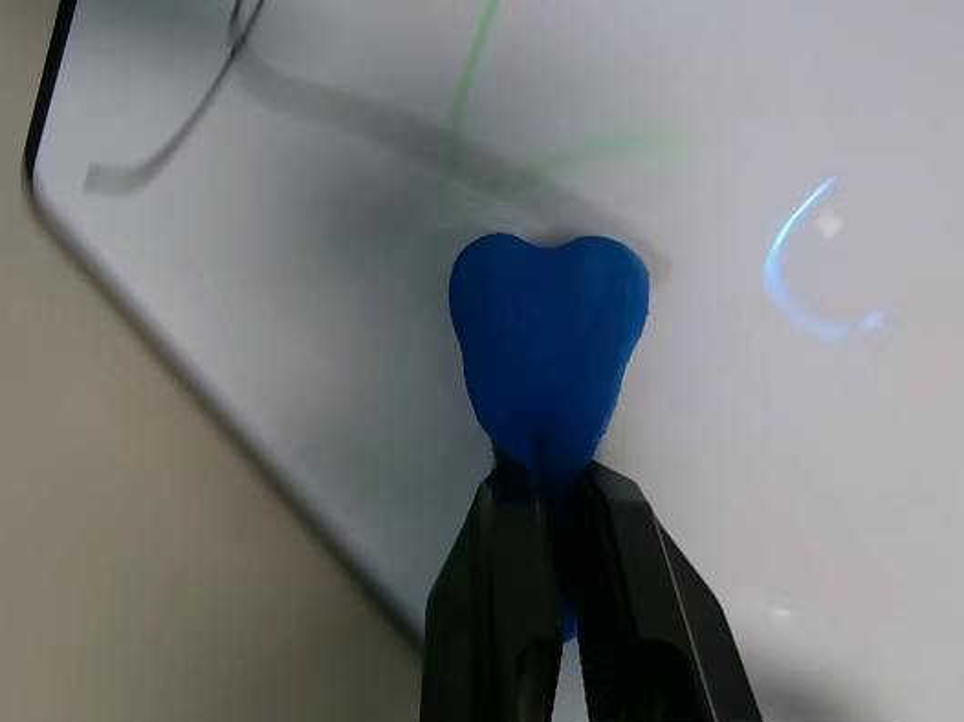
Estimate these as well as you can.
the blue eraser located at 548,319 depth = 0.12 m
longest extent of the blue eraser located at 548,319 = 0.04 m
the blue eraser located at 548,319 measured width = 0.03 m
